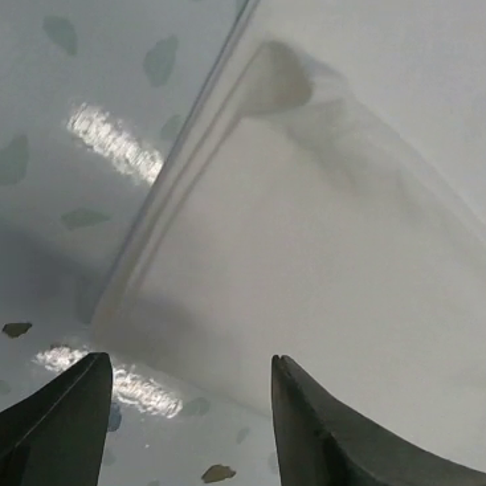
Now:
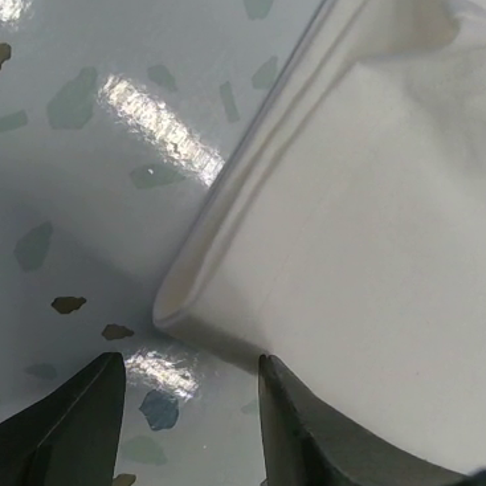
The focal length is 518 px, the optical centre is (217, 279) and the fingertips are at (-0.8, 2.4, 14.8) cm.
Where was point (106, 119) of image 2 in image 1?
[38, 174]
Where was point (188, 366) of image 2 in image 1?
[126, 375]
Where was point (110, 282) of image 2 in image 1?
[52, 307]
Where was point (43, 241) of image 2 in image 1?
out of view
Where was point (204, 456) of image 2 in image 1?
[148, 454]
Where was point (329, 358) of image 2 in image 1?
[249, 361]
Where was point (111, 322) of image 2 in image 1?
[55, 341]
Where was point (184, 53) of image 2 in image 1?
[100, 117]
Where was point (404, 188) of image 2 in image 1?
[300, 212]
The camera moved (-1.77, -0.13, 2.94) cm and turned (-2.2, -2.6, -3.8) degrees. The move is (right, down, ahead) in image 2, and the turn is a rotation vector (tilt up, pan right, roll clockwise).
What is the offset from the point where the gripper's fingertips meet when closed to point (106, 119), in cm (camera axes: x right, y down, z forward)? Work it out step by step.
Same point in image 1: (38, 174)
Lens distortion: small
With the camera's turn undone = (38, 174) rotated by (2.2, 2.6, 3.8) degrees = (70, 144)
Shift in x = 70 − 106 = -36 px
Pixels from centre = 70 − 217 = -147 px
Depth = (focal length × move right − pixels from centre × move ahead) / shift = (518 × (-1.77) − (-147) × 2.94) / (-36) = (-916.86 − (-432.18)) / (-36) = -484.68 / (-36) = 13.5 cm
Right of the camera = (x − centre x) × depth / focal length = (106 − 217) × 13.5 / 518 = -2.9 cm
Down from the camera = (y − centre y) × depth / focal length = (119 − 279) × 13.5 / 518 = -4.2 cm
From the fingertips = (right, down, depth) − fingertips = (-2.9, -4.2, 13.5) − (-0.8, 2.4, 14.8) = (-2.1, -6.6, -1.3) cm
Between the fingers? no
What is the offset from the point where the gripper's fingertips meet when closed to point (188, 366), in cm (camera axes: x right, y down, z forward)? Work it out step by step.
Same point in image 1: (126, 375)
Lens distortion: small
With the camera's turn undone = (126, 375) rotated by (2.2, 2.6, 3.8) degrees = (145, 349)
Shift in x = 145 − 188 = -43 px
Pixels from centre = 145 − 217 = -72 px
Depth = (focal length × move right − pixels from centre × move ahead) / shift = (518 × (-1.77) − (-72) × 2.94) / (-43) = (-916.86 − (-211.68)) / (-43) = -705.18 / (-43) = 16.4 cm
Right of the camera = (x − centre x) × depth / focal length = (188 − 217) × 16.4 / 518 = -0.9 cm
Down from the camera = (y − centre y) × depth / focal length = (366 − 279) × 16.4 / 518 = 2.8 cm
From the fingertips = (right, down, depth) − fingertips = (-0.9, 2.8, 16.4) − (-0.8, 2.4, 14.8) = (-0.1, 0.4, 1.6) cm
Between the fingers? maybe
